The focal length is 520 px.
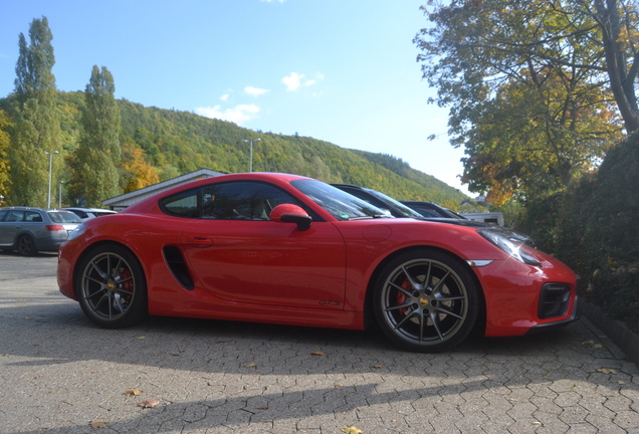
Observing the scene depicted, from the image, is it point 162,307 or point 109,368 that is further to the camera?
point 162,307

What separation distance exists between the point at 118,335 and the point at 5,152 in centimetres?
5864

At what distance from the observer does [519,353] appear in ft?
12.4

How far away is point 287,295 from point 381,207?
56.5 inches

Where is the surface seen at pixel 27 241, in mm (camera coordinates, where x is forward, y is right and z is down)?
(15766, -8785, 741)

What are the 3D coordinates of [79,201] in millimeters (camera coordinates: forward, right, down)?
(67000, -30652, -1992)

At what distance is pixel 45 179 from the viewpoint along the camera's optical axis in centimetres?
5259

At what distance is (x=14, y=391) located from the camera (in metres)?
3.08

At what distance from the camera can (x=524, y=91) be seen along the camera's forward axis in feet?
59.2

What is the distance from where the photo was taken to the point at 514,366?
3469 mm

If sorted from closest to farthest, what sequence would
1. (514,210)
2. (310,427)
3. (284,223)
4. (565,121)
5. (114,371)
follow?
(310,427)
(114,371)
(284,223)
(565,121)
(514,210)

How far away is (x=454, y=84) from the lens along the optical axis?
17.6 m

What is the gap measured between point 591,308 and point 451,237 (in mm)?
2332

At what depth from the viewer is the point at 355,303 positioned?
385 centimetres

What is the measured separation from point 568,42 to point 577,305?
50.8ft

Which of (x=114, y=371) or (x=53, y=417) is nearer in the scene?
(x=53, y=417)

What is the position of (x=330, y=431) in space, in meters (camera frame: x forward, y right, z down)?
(2.47, 0.05, 1.01)

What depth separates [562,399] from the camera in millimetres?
2857

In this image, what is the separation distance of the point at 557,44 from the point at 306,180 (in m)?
14.7

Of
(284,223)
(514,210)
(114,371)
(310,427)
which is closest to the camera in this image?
(310,427)

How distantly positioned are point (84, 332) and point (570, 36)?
14374 millimetres

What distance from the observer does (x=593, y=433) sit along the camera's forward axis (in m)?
2.42

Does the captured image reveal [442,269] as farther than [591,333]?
No
